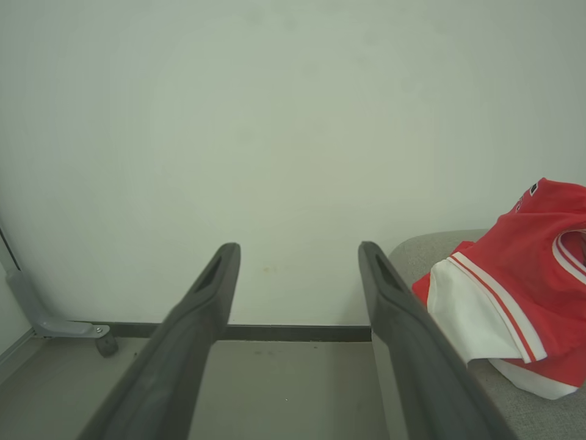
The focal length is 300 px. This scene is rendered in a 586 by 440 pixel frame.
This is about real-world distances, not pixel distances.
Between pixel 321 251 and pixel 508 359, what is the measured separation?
1.414ft

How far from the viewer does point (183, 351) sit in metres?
0.07

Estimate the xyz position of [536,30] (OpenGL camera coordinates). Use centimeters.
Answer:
(36.6, 28.8, -44.0)

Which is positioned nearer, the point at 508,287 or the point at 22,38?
the point at 508,287

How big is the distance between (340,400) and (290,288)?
0.851 feet

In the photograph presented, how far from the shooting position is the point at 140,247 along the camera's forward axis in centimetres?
70.5

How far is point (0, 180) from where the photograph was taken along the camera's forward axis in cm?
68.9

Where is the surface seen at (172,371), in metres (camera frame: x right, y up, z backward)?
(-0.028, -0.035, -0.068)

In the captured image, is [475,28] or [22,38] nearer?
[475,28]

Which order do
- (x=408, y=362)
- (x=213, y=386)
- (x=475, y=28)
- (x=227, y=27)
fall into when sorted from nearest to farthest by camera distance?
(x=408, y=362), (x=475, y=28), (x=227, y=27), (x=213, y=386)

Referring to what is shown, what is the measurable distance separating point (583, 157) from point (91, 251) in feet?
3.38

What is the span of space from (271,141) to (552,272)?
46.7 cm

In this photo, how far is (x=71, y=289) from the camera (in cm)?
78.6

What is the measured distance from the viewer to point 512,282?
9.96 inches

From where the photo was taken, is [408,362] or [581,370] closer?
[408,362]

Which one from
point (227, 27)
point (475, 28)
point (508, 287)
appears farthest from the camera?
point (227, 27)

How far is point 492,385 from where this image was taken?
246 mm

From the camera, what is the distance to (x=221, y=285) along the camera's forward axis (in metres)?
0.09

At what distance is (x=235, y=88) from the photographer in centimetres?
54.8

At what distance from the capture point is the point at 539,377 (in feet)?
0.71

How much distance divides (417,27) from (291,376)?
27.71 inches

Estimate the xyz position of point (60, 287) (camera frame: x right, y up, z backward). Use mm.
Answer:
(-606, -176, -787)

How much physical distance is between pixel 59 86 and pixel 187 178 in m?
0.28
